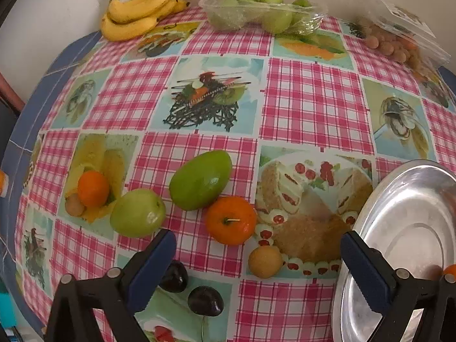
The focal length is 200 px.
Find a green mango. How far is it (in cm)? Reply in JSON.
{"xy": [200, 180], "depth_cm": 13.8}
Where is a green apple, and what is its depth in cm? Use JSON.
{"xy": [137, 213], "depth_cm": 12.7}
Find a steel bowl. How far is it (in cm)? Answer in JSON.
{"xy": [420, 218], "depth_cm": 15.7}
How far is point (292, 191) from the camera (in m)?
0.168
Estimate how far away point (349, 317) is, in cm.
12.4
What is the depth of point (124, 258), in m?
0.142
